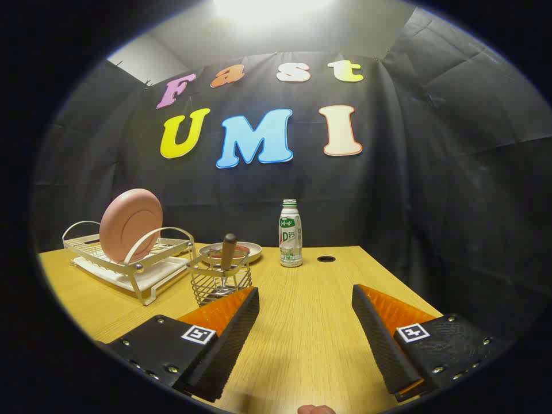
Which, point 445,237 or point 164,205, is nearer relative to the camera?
point 445,237

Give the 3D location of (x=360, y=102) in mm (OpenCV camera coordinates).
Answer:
(374, -591, 708)

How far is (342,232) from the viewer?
2.342 feet

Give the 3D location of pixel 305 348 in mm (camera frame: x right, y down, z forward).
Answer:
(23, 183, 153)

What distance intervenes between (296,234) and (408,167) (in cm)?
61.1

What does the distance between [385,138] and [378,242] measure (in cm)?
53.1

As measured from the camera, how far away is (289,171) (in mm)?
759

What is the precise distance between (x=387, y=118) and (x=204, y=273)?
0.948m

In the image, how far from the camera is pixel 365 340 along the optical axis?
0.152m

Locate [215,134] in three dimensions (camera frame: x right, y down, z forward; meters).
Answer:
(-0.311, -0.405, 0.833)

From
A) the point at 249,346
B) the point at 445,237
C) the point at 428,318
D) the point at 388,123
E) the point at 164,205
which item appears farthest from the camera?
the point at 164,205

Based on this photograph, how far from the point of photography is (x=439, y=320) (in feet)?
0.159

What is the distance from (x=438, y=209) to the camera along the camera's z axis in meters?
0.491

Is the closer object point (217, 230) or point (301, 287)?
point (301, 287)

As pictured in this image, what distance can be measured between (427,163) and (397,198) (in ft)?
0.728

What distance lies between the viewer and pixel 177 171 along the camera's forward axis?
0.854 metres

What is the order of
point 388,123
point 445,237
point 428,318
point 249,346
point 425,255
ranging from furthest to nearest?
point 388,123, point 425,255, point 445,237, point 249,346, point 428,318

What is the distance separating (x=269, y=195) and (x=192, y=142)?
0.527 metres

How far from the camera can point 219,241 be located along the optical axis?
0.811 m

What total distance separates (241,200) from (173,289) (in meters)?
0.535

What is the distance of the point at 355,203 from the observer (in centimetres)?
70.7

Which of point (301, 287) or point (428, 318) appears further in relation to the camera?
point (301, 287)

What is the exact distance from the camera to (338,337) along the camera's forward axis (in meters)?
0.167
